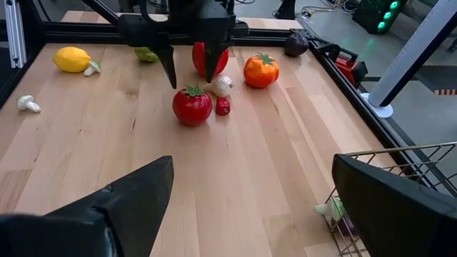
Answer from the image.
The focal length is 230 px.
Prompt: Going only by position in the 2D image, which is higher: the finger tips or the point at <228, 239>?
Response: the finger tips

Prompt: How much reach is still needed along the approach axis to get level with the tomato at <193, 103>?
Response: 297 mm

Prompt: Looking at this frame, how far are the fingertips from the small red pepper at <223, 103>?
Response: 361 mm

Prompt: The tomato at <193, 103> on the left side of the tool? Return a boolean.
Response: true

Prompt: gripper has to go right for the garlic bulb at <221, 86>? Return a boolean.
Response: false

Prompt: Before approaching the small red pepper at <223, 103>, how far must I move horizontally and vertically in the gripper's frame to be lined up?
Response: 21 mm left, then 61 mm down

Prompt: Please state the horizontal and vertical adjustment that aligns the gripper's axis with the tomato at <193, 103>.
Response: 72 mm left, then 46 mm down

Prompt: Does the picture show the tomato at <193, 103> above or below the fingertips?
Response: above

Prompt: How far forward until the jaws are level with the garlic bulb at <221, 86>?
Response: 388 mm

